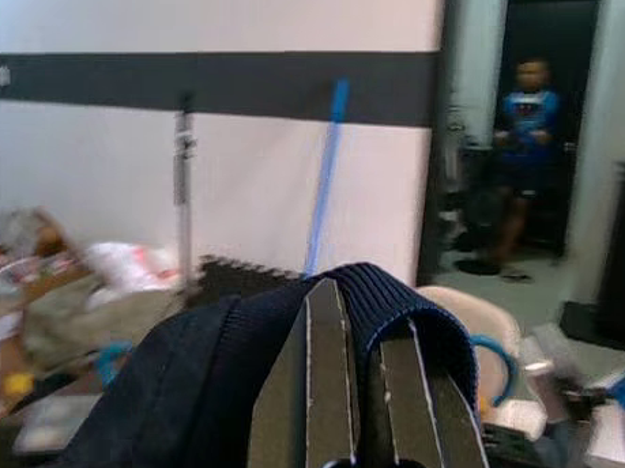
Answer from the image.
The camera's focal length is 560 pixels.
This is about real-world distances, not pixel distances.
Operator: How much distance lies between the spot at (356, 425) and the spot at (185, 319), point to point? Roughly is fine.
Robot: That's roughly 75 mm.
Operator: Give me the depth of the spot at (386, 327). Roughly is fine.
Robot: The camera is 87 mm from the spot at (386, 327).
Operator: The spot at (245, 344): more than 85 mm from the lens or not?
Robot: Yes
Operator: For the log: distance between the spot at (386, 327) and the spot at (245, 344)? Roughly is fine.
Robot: They're about 46 mm apart.
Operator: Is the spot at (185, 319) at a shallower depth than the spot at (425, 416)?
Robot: No
